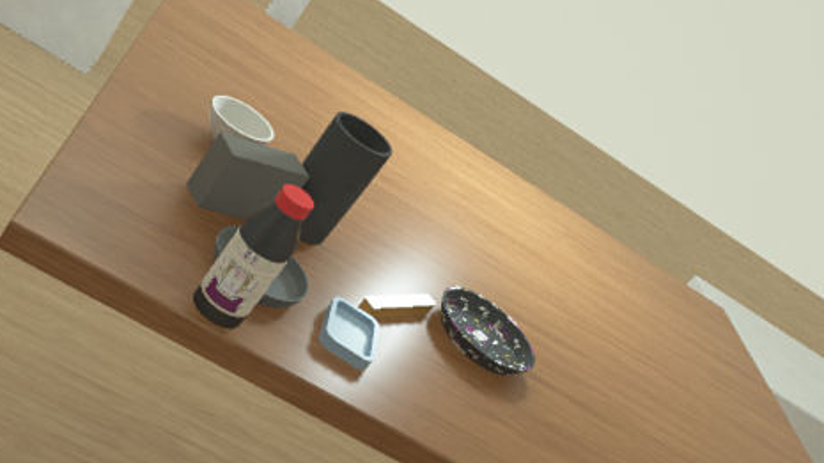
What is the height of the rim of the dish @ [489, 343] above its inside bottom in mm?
17
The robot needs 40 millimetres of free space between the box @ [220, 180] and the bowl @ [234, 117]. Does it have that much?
yes
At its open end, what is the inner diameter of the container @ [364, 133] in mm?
64
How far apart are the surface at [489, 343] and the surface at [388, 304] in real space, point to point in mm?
163
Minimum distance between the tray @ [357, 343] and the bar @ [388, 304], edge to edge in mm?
15
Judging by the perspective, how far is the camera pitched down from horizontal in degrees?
22
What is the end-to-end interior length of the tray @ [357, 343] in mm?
69
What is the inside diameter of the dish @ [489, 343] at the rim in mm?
123
